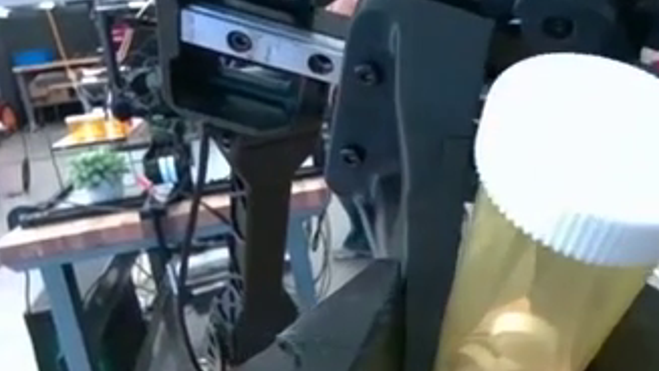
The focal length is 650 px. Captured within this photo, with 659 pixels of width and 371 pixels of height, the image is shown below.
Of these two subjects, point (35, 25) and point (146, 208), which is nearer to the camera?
point (146, 208)

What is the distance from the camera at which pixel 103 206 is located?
1782 mm

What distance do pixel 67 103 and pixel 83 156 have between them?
141.13 inches

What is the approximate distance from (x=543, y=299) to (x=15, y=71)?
557.0 cm

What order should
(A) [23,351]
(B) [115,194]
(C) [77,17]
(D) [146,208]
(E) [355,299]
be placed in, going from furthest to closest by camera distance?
(C) [77,17] > (A) [23,351] > (B) [115,194] > (D) [146,208] > (E) [355,299]

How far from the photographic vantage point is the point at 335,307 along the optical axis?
0.09m

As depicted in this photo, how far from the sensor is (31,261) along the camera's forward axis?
1.64 meters

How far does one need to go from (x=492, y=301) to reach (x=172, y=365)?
2.34 meters

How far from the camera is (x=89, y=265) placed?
196.5 cm

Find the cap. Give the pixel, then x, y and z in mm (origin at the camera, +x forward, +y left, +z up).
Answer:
(603,174), at (64, -28, 1)

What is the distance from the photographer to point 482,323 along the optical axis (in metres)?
0.08

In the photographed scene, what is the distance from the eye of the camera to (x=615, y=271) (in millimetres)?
67

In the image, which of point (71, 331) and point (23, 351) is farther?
point (23, 351)

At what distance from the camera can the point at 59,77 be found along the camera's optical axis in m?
5.14

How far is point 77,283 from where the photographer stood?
5.756ft

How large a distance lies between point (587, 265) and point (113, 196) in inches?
72.78

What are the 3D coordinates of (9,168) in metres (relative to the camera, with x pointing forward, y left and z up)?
(5.133, 2.254, 0.125)

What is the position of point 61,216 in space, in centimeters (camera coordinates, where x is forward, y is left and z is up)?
(176.5, 65.4, -7.7)
